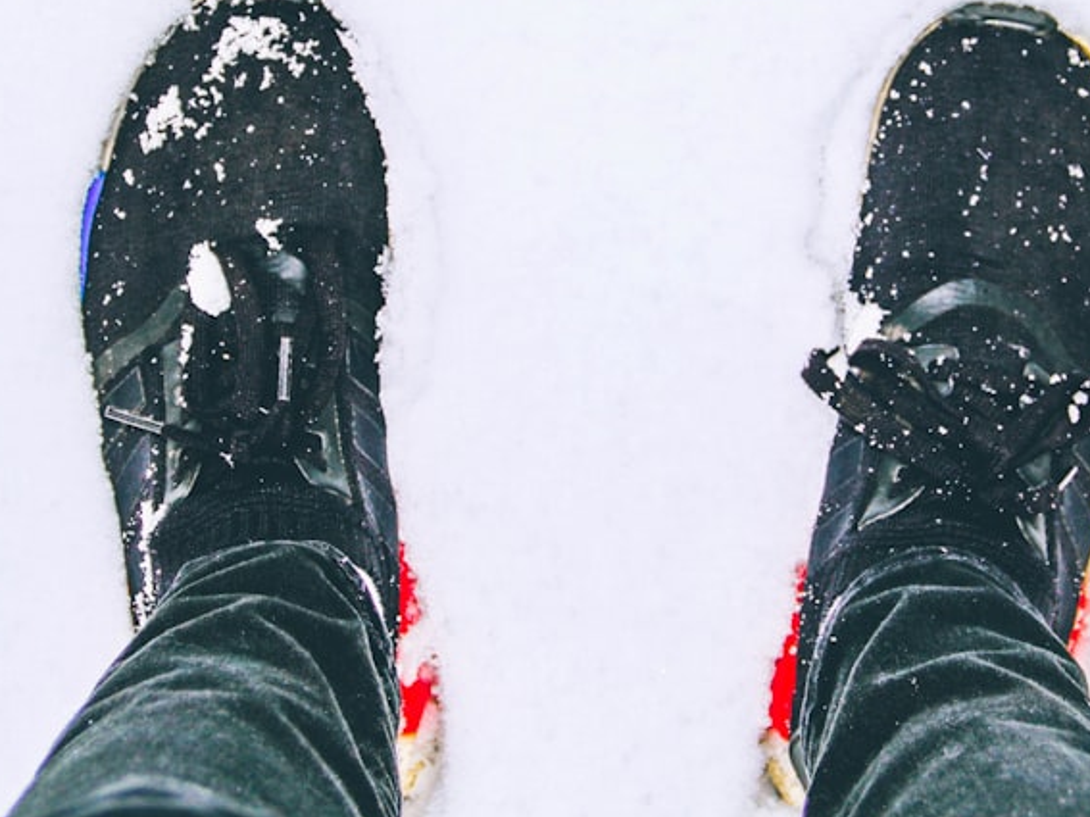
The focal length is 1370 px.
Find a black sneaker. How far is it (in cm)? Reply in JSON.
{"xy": [990, 316], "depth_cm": 49.6}
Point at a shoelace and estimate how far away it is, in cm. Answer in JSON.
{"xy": [960, 410], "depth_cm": 45.4}
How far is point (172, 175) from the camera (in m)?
0.51
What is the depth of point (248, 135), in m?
0.52
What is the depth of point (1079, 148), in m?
0.51
